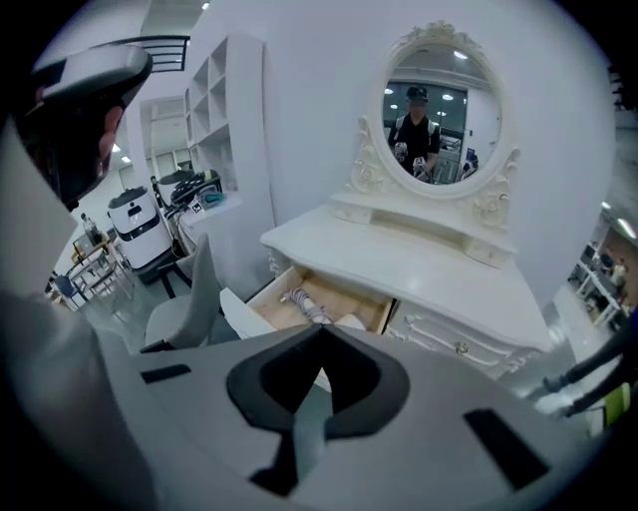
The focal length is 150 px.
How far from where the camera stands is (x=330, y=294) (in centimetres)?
46.5

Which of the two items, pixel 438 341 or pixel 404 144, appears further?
pixel 404 144

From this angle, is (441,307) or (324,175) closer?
(441,307)

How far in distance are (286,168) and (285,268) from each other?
670 mm

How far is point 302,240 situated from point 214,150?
1.477 metres

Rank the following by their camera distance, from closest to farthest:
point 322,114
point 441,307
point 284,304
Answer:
1. point 441,307
2. point 284,304
3. point 322,114

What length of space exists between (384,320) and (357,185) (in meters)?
0.550

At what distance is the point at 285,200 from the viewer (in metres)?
0.997

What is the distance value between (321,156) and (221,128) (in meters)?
0.688

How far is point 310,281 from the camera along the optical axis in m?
0.510

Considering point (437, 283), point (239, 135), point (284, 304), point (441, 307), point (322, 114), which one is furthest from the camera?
point (239, 135)

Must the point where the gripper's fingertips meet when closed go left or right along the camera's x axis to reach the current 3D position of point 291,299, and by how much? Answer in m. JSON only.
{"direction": "left", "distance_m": 0.091}

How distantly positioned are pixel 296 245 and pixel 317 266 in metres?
0.123

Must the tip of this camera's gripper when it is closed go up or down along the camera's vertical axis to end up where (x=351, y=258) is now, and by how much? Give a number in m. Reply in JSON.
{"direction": "up", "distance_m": 0.033}

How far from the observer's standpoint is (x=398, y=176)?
513mm

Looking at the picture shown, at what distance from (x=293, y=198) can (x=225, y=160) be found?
1.009m

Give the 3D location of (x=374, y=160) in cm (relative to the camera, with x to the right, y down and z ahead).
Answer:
(20.0, -36.7, 53.0)

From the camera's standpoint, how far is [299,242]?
48.7cm

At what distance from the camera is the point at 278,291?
42.9 centimetres

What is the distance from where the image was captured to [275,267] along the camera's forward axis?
578 millimetres

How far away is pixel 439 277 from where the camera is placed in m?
0.336

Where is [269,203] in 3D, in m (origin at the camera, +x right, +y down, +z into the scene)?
(-0.415, -0.367, 1.065)

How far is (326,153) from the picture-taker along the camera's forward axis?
0.673 m

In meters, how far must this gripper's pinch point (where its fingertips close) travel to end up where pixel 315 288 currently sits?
0.387

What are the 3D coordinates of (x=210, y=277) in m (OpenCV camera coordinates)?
(-0.417, 0.097, 0.468)

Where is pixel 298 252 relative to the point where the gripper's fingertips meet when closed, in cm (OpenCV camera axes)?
(-7.0, -5.2, 33.3)

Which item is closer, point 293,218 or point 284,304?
point 284,304
